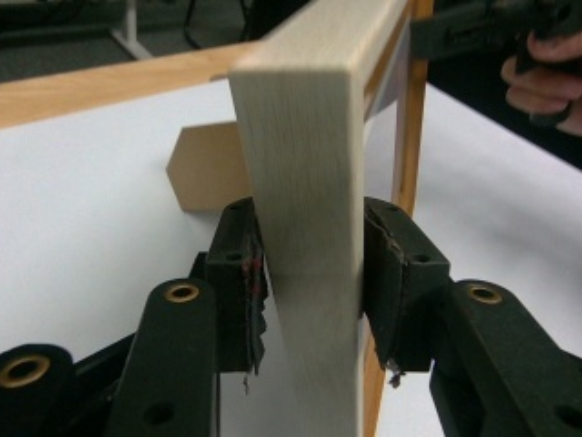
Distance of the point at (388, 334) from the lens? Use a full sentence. The point at (388, 334) appears at a camera distance of 3.2 in.
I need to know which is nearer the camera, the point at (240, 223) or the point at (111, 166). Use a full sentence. For the point at (240, 223) versus the point at (111, 166), closer to the camera is the point at (240, 223).
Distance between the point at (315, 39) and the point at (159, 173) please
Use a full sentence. The Euclidean distance from the point at (315, 39) to the point at (159, 173) measures 9.9 in.
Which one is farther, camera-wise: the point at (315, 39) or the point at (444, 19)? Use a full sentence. For the point at (315, 39) versus the point at (444, 19), the deeper object is the point at (444, 19).
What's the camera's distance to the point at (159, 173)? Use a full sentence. The point at (159, 173) appears at a camera distance of 12.1 in.
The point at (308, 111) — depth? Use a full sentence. The estimated depth of the point at (308, 111) from the camera is 2.7 in.
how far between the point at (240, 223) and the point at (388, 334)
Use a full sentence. The distance of the point at (240, 223) from the point at (388, 334) is about 1.6 in.
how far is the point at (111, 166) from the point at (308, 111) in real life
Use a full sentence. The point at (308, 111) and the point at (111, 166) sit about 10.7 in from each other.
